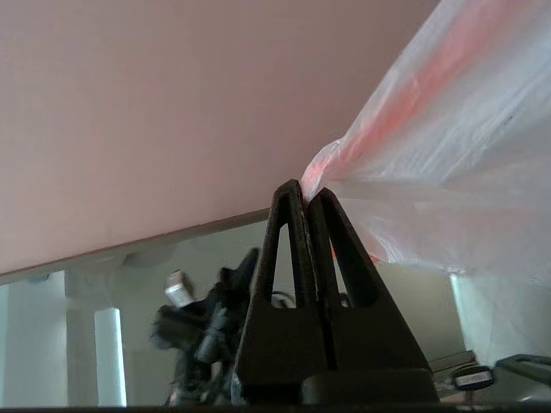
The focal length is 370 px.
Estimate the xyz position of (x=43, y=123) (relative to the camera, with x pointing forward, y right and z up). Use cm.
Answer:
(60.6, -38.4, 13.7)

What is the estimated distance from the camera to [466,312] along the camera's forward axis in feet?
3.382

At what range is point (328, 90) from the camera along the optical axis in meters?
0.629

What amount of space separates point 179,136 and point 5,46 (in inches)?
11.03

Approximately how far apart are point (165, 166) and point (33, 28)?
10.85 inches

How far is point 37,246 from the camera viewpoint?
2.263 ft

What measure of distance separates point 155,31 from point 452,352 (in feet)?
3.654

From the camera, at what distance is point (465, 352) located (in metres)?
1.050

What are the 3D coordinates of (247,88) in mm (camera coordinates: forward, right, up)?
(607, -46, 195)

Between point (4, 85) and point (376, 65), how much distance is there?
0.601m

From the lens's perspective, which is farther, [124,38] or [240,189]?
[240,189]

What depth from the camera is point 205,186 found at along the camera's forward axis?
26.87 inches

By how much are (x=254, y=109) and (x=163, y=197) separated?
0.759 ft

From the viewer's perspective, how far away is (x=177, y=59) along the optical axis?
57.1cm

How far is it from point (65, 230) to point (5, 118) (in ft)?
0.698

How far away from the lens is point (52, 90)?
0.580m

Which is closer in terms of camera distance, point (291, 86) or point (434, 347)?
point (291, 86)

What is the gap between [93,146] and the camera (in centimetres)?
62.8

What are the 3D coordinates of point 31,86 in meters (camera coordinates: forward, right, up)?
(0.576, -0.385, 0.189)

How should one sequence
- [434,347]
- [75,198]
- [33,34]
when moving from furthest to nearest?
1. [434,347]
2. [75,198]
3. [33,34]

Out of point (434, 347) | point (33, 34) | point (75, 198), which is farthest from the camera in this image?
point (434, 347)

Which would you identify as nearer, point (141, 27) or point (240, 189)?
point (141, 27)

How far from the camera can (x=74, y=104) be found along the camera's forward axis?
592mm
